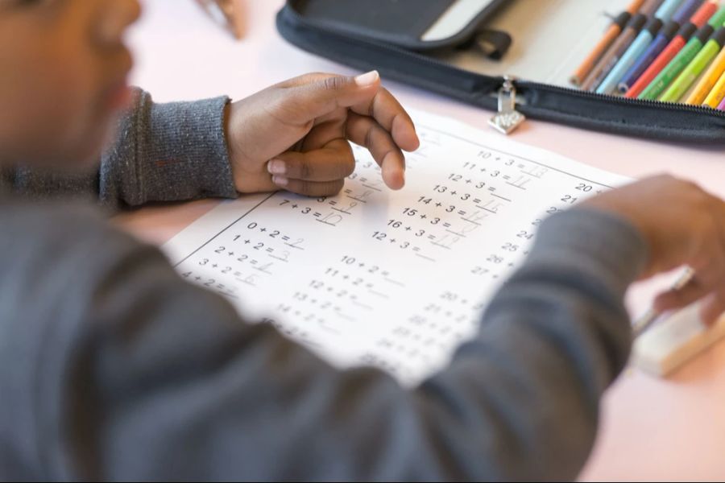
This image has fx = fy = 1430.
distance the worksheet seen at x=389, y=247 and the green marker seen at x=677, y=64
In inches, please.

about 9.4 in

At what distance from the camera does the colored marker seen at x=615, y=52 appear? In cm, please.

about 91.4 cm

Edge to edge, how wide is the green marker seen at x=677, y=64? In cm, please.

about 1.0 cm

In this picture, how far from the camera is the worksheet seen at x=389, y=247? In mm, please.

about 790 mm

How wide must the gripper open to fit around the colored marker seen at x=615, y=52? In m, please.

about 0.009 m

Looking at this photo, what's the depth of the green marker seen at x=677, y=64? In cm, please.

about 89.4 cm

